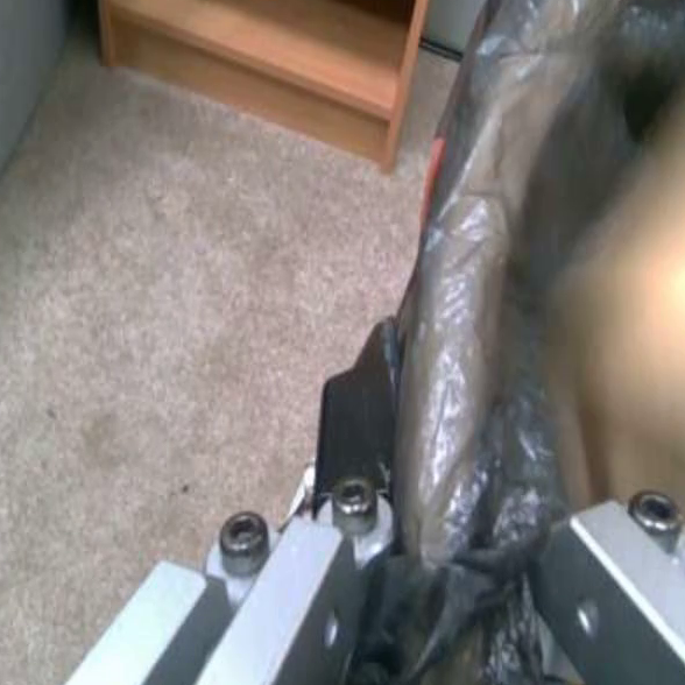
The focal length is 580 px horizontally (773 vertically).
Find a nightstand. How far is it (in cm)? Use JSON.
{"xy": [270, 46], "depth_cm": 71.8}
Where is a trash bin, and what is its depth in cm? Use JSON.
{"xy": [467, 302], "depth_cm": 11.3}
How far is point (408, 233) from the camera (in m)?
0.68
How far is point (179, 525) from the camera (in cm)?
43.9
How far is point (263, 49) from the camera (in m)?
0.71
